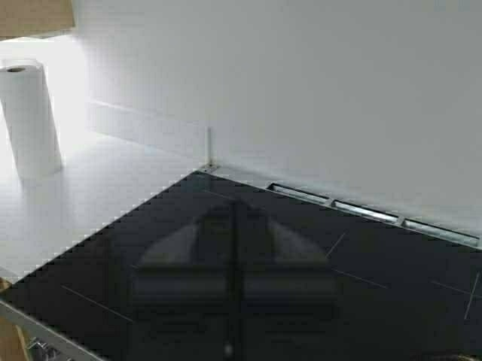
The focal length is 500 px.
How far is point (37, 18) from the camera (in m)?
1.108
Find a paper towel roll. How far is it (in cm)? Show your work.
Position in the image: (30, 119)
Edge pixels: (6, 122), (52, 113)
Span in pixels = √((52 - 6)² + (122 - 113)²) = 47 px
Actual span ≈ 9.7 cm
Depth = focal length · actual span / span in pixels = 500 · 9.7 / 47 = 103.2 cm
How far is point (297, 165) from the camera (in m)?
1.065
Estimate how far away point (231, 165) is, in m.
1.157
